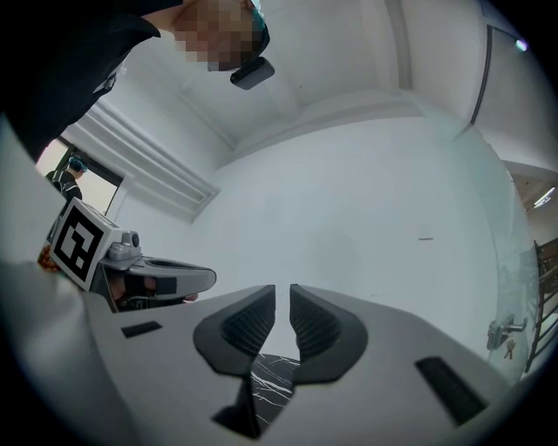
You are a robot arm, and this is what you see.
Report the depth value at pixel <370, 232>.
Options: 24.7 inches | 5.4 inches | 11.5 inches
24.7 inches
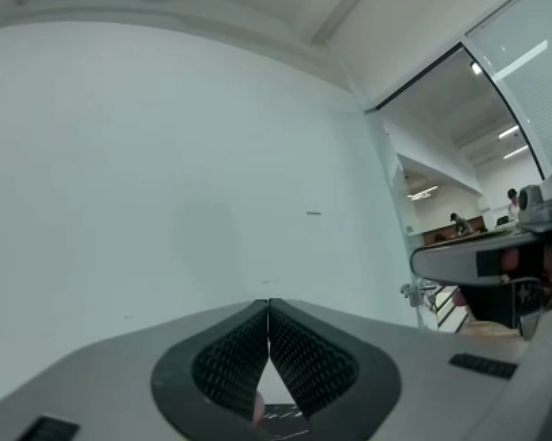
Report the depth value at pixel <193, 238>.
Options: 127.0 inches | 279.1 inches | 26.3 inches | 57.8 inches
26.3 inches
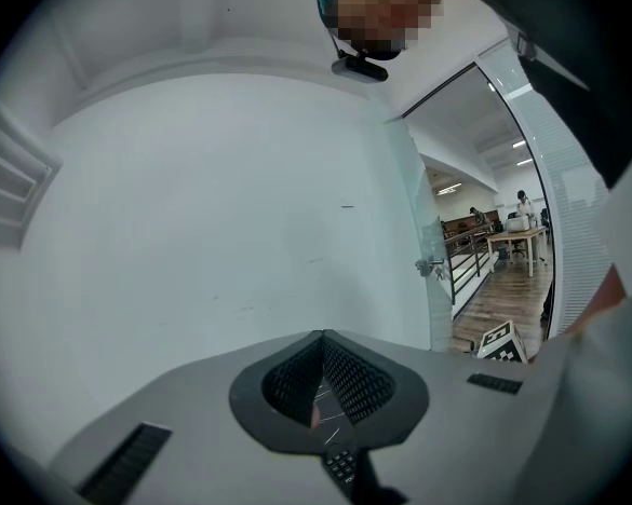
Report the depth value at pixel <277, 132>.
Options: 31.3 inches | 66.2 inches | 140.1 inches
31.3 inches
